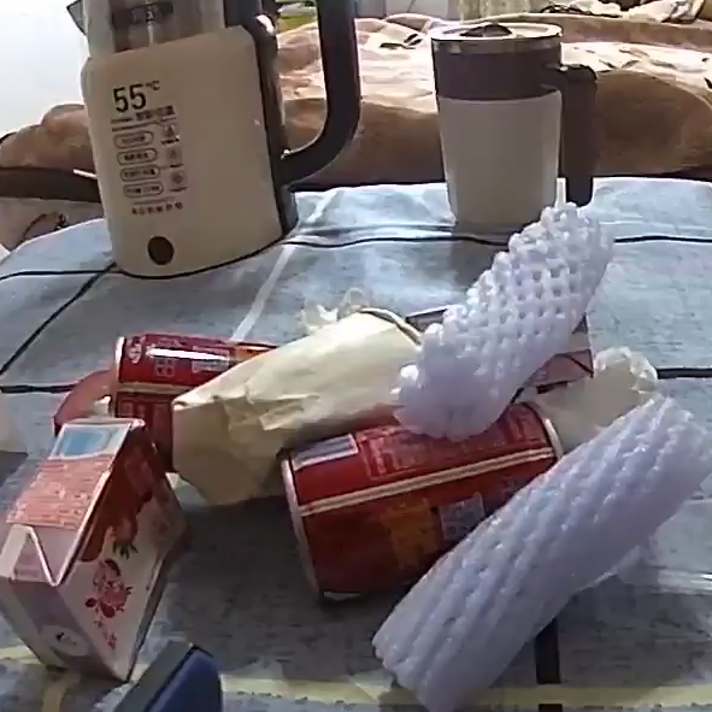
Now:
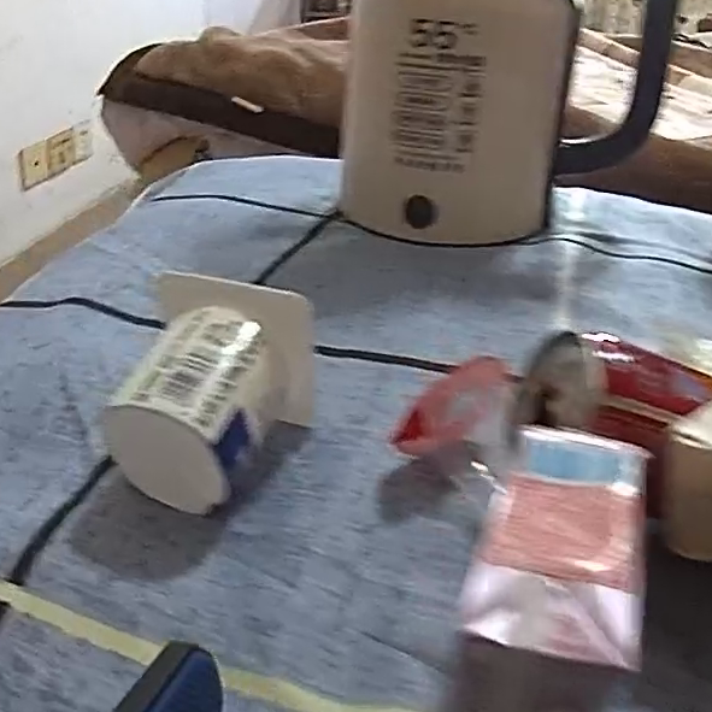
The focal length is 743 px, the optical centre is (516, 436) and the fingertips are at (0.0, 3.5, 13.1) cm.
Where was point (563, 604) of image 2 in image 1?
[33, 544]
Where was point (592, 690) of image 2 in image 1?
[57, 607]
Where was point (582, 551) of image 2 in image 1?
[60, 506]
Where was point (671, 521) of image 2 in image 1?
[184, 476]
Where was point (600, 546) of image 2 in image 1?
[73, 501]
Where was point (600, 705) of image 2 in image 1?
[107, 625]
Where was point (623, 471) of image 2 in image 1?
[115, 441]
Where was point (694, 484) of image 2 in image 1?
[185, 443]
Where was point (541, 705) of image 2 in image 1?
[39, 623]
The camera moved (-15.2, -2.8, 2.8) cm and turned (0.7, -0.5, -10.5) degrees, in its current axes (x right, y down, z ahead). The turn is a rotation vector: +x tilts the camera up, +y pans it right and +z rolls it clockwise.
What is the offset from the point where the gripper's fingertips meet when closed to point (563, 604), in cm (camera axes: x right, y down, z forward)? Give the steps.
In image 1: (33, 544)
Lens distortion: too large to triangulate
Estimated depth ≈ 15.3 cm
Right of the camera = (x - centre x) * depth / focal length = (563 - 516) * 15.3 / 743 = 1.0 cm
Down from the camera = (y - centre y) * depth / focal length = (604 - 436) * 15.3 / 743 = 3.5 cm
Offset = (right, down, depth) - fingertips = (1.0, 3.5, 15.3) - (0.0, 3.5, 13.1) = (1.0, 0.0, 2.2) cm
Between the fingers? no
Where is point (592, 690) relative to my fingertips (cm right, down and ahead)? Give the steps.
In image 1: (57, 607)
Lens distortion: too large to triangulate
Estimated depth ≈ 15.0 cm
Right of the camera ≈ 1.6 cm
Down from the camera ≈ 5.4 cm
Offset = (right, down, depth) - fingertips = (1.6, 5.4, 15.0) - (0.0, 3.5, 13.1) = (1.6, 1.9, 1.9) cm
Between the fingers? no
